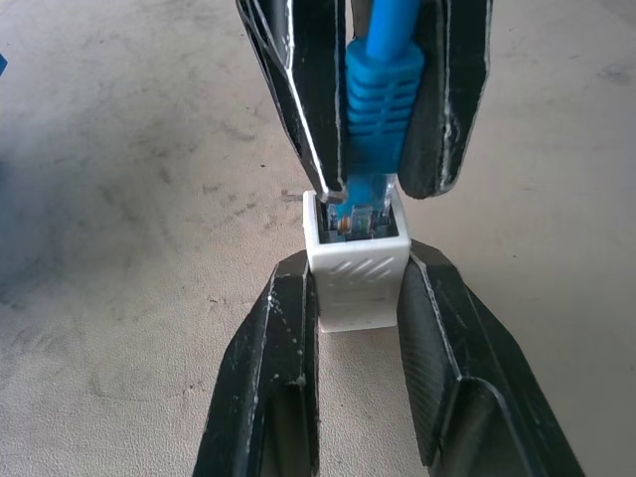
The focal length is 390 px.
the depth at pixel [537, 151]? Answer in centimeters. 11.9 cm
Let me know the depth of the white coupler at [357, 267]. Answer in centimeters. 8.4 cm
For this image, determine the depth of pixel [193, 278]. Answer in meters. 0.103 m
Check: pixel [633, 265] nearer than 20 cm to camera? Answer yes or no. yes
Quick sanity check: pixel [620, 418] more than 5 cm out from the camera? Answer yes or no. yes
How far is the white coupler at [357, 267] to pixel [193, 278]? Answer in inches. 1.8 in
